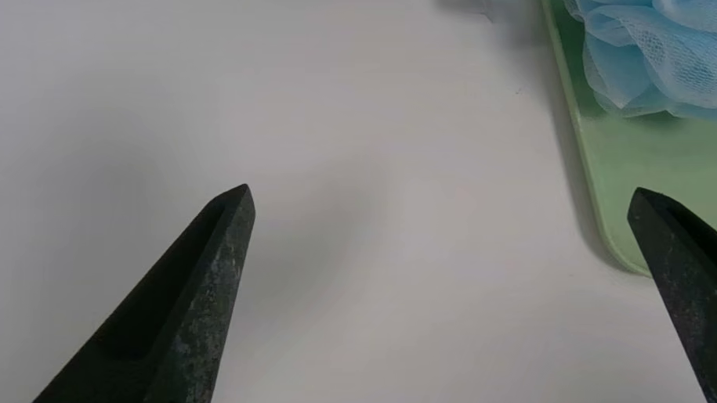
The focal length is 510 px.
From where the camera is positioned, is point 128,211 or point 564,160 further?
point 128,211

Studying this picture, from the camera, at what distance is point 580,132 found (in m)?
0.26

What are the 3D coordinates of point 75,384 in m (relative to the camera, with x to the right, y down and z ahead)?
(-0.039, 0.025, 0.072)

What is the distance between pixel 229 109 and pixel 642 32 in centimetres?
21.3

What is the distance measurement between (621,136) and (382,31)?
0.15 meters

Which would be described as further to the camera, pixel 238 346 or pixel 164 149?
pixel 164 149

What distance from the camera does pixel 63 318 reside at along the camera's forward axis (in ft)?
0.94

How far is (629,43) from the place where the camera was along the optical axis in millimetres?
216

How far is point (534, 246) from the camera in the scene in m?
0.26

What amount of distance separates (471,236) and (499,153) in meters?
0.05

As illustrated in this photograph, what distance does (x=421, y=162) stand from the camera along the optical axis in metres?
0.28

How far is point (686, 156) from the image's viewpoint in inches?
10.22

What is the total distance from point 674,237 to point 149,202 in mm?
265

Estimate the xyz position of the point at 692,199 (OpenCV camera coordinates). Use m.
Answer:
(0.180, -0.001, 0.256)

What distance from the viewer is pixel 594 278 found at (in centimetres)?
25.7

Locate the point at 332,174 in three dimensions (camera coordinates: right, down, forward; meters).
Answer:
(-0.013, -0.014, 0.282)

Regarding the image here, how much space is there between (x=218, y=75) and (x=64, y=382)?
25.0 cm

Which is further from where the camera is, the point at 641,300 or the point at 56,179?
the point at 56,179

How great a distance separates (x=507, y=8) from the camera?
0.29 metres

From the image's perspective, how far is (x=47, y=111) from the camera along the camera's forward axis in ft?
1.01

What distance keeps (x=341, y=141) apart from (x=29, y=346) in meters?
0.20
